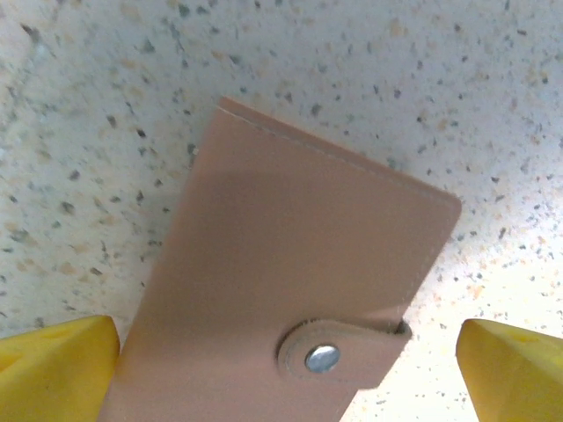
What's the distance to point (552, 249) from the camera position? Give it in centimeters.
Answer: Close to 13.0 centimeters.
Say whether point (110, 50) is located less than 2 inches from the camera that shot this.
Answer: no
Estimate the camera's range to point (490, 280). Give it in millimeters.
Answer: The depth is 129 millimeters.
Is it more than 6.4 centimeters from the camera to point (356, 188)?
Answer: yes
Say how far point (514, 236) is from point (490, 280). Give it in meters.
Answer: roughly 0.019 meters
